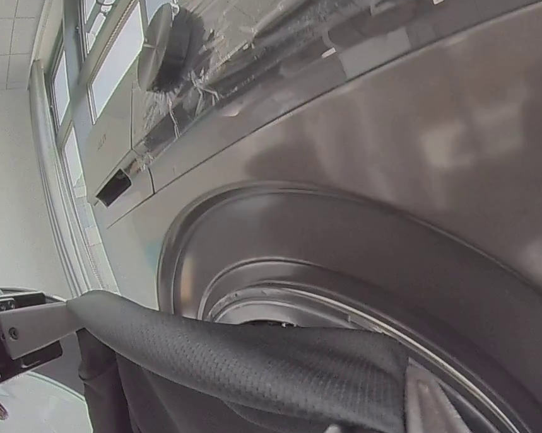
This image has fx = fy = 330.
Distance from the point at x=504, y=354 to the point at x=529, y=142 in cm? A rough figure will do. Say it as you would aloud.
Ten centimetres
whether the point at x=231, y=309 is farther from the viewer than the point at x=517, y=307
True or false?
True
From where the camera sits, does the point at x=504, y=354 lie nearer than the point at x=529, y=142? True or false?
False
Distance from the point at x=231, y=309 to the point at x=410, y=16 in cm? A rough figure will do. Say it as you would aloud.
Twenty-two centimetres
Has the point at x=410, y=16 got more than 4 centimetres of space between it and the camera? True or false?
True
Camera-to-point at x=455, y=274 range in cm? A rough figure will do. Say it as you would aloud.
Twelve centimetres
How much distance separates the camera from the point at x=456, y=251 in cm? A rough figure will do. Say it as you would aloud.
Twelve centimetres
